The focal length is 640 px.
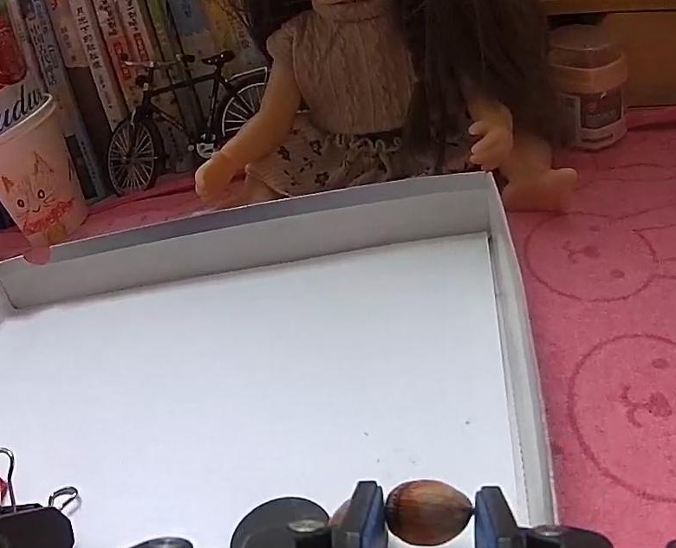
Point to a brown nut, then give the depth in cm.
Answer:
(429,522), 12.8 cm

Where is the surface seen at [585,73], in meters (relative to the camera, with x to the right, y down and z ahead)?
(0.144, -0.124, 0.355)

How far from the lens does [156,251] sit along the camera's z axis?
345mm

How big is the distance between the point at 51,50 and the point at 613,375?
474 millimetres

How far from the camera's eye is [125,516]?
215 millimetres

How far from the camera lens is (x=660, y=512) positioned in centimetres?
16.6

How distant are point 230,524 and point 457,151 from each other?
0.237 m

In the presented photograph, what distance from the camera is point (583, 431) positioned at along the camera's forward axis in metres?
0.202

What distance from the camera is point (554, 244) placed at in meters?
0.301

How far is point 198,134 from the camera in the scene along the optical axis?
1.592 ft

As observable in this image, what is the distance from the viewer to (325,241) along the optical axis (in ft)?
1.073

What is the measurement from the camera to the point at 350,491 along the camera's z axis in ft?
0.665

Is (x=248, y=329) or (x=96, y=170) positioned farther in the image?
(x=96, y=170)

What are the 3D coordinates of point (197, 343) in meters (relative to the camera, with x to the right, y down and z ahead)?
(-0.066, 0.031, 0.296)

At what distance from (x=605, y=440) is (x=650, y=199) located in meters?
0.175

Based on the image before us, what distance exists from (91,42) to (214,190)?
0.711 feet

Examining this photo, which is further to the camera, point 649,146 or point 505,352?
point 649,146

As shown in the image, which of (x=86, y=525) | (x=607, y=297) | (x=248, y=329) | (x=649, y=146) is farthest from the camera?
(x=649, y=146)
